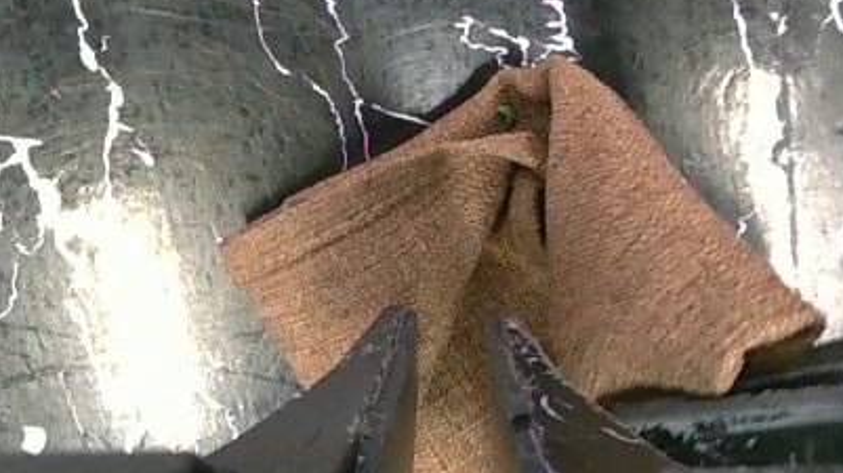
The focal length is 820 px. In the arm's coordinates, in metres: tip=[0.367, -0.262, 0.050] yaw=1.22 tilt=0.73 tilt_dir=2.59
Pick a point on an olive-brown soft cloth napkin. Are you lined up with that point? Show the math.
Olive-brown soft cloth napkin: pixel (490, 215)
Where the gripper would land, going straight down: (439, 304)
Offset right in the picture ≈ 0.010 m
Offset up in the picture ≈ 0.019 m
Picture right, in the arm's axes = (cos(yaw), sin(yaw)) = (cos(1.22), sin(1.22)) = (0.344, 0.939)
Picture up, in the arm's axes = (-sin(yaw), cos(yaw)) = (-0.939, 0.344)
Move = offset right × picture right + offset up × picture up = 0.010 × (0.344, 0.939) + 0.019 × (-0.939, 0.344) = (-0.014, 0.016) m
New position = tip + move = (0.367, -0.262) + (-0.014, 0.016) = (0.353, -0.246) m
Distance to move = √((-0.014)² + 0.016²) = 0.021 m
Lined up (within 0.02 m)? 0.021 ≥ 0.02, so no
